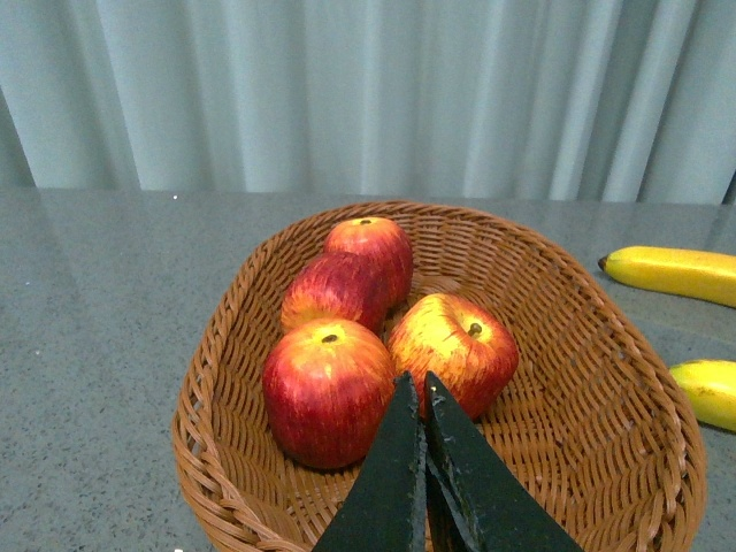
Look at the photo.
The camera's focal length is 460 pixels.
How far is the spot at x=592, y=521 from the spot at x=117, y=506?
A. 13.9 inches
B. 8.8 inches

B

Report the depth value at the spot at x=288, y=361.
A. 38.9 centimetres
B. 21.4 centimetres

B

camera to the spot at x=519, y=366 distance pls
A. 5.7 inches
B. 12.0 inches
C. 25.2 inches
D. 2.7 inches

B

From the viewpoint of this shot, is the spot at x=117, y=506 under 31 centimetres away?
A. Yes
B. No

A

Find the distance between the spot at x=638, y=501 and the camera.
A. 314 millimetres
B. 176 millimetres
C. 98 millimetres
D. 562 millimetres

B

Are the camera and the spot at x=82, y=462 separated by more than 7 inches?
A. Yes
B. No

A

